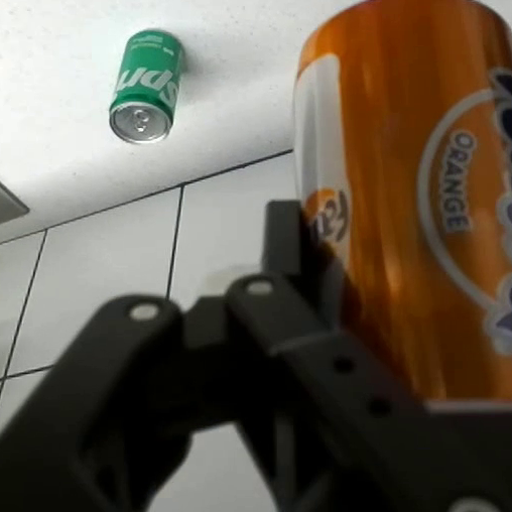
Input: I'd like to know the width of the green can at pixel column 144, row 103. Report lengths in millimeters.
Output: 53 millimeters
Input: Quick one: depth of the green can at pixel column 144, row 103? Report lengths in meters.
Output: 0.625 meters
